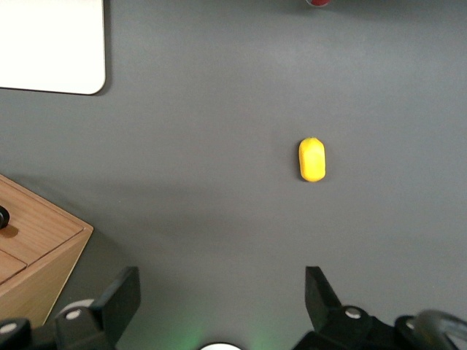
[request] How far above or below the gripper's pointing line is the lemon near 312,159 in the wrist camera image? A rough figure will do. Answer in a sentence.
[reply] Shift 4 centimeters up to line up.
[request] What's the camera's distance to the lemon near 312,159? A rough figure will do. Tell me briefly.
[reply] Close to 51 centimeters.
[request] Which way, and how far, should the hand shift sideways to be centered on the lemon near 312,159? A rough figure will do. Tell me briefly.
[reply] Maybe 14 centimeters right.
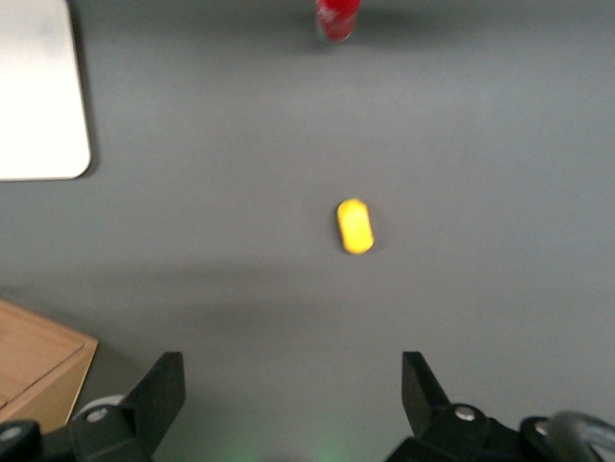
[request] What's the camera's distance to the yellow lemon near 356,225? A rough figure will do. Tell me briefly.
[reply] Close to 54 centimeters.
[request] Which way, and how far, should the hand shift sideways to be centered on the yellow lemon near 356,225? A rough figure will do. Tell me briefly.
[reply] Maybe 7 centimeters right.
